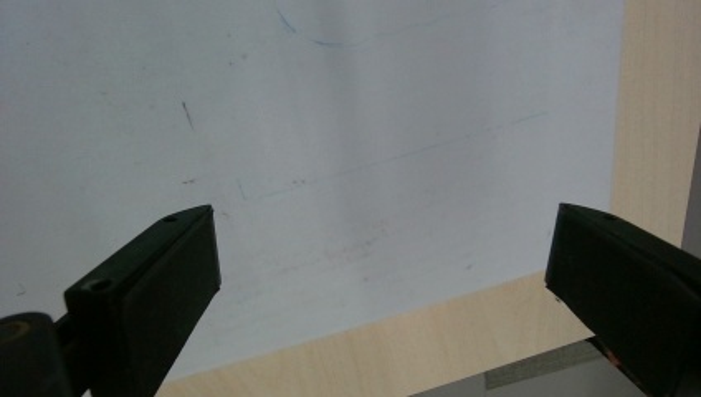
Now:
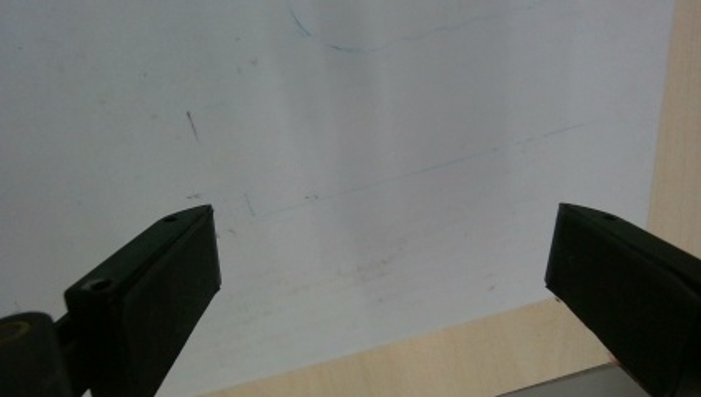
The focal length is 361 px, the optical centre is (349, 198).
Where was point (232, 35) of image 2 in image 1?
[224, 31]
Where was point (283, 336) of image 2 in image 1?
[274, 315]
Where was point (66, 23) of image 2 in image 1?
[70, 20]
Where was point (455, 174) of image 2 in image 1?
[432, 160]
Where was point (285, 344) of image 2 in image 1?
[276, 323]
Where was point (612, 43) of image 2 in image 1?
[571, 39]
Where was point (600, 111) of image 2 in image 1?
[564, 101]
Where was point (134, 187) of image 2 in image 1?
[133, 173]
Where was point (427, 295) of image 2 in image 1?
[409, 274]
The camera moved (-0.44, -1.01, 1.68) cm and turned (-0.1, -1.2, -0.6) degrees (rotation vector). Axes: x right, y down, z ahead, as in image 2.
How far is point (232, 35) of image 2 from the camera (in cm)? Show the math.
In image 1: (224, 31)
Lens distortion: small
Without the rotation = (224, 31) rotated by (0.1, 1.2, 0.6) degrees = (234, 30)
Parallax in y = 30 − 35 = -5 px, too small to triangulate
Depth by eye ≈ 17.1 cm
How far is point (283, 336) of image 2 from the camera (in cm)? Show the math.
In image 1: (274, 315)
Lens distortion: small
Without the rotation = (274, 315) rotated by (0.1, 1.2, 0.6) degrees = (281, 313)
Parallax in y = 313 − 336 = -23 px
Pixels from centre = 313 − 198 = 115 px
Depth = (focal length × move down − pixels from centre × move ahead) / parallax = (361 × (-1.01) − 115 × 1.68) / (-23) = (-364.61 − 193.2) / (-23) = -557.81 / (-23) = 24.3 cm
